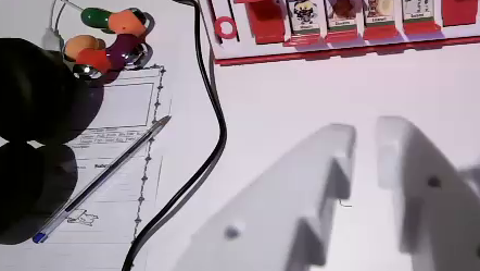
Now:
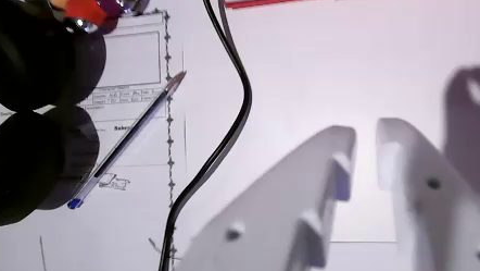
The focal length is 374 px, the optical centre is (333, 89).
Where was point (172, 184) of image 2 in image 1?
[138, 220]
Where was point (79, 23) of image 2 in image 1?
[86, 70]
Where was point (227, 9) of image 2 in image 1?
[216, 65]
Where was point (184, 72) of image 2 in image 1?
[169, 116]
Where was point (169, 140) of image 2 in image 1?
[144, 178]
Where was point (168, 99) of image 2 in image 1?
[150, 140]
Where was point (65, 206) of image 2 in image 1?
[29, 240]
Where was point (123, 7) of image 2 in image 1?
[127, 60]
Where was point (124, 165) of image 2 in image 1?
[96, 201]
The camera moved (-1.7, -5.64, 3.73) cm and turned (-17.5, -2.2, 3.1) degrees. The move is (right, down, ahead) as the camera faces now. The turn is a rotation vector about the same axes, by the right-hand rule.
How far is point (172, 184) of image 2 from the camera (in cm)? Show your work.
Same point in image 1: (138, 220)
Lens distortion: small
With the camera's turn undone = (138, 220) rotated by (17.5, 2.2, -3.1) degrees = (171, 109)
Shift in y = 109 - 184 = -75 px
Pixels from centre = 109 - 89 = 20 px
Depth = (focal length × move down - pixels from centre × move ahead) / shift = (374 × (-5.64) - 20 × 3.73) / (-75) = (-2109.36 - 74.6) / (-75) = -2183.96 / (-75) = 29.1 cm
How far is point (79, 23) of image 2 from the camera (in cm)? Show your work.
Same point in image 1: (86, 70)
Lens distortion: small
With the camera's turn undone = (86, 70) rotated by (17.5, 2.2, -3.1) degrees = (89, -34)
Shift in y = -34 - 23 = -57 px
Pixels from centre = -34 - 89 = -123 px
Depth = (focal length × move down - pixels from centre × move ahead) / shift = (374 × (-5.64) - (-123) × 3.73) / (-57) = (-2109.36 - (-458.79)) / (-57) = -1650.57 / (-57) = 29.0 cm
